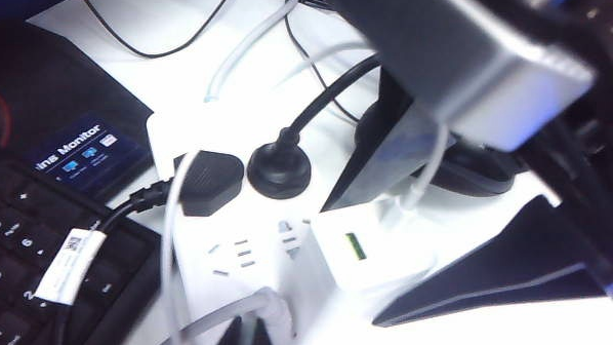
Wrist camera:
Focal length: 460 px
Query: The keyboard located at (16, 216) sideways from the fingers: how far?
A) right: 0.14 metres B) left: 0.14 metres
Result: B
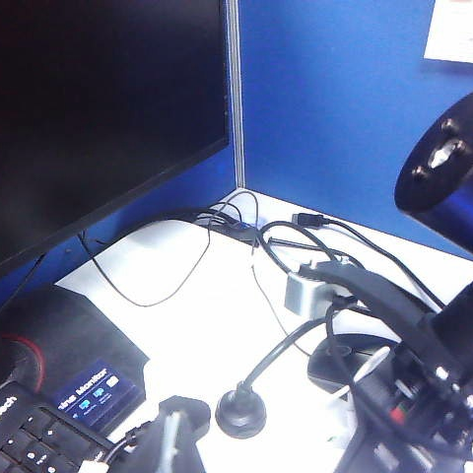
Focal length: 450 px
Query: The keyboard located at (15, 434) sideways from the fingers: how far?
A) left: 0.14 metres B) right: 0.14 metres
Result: A
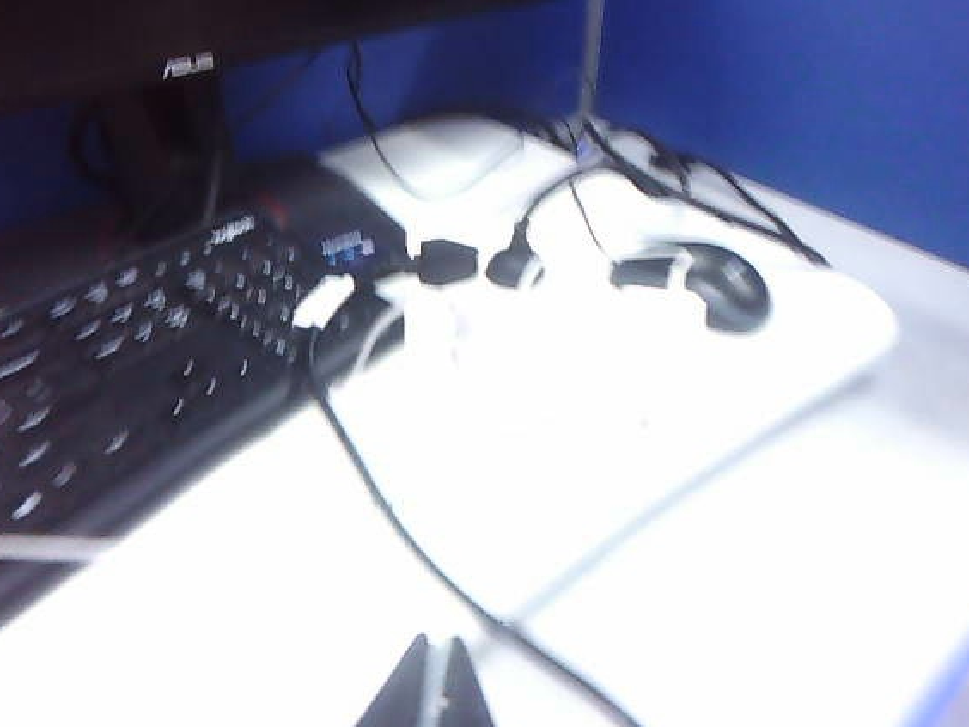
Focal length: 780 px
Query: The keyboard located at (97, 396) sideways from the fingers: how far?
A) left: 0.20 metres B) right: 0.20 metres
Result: A
